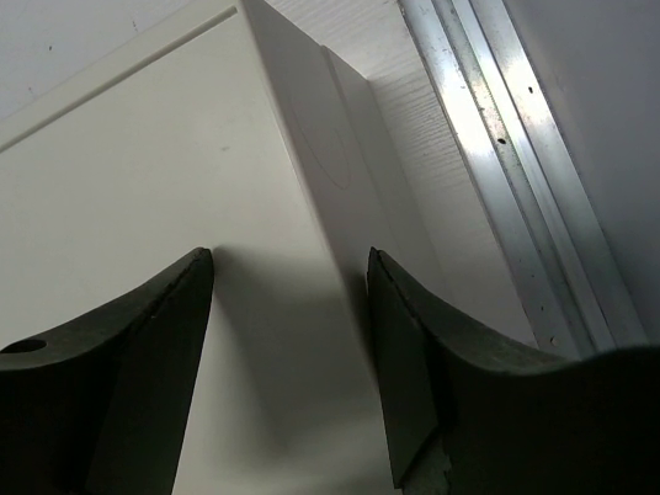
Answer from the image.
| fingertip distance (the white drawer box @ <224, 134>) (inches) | 1.7 |
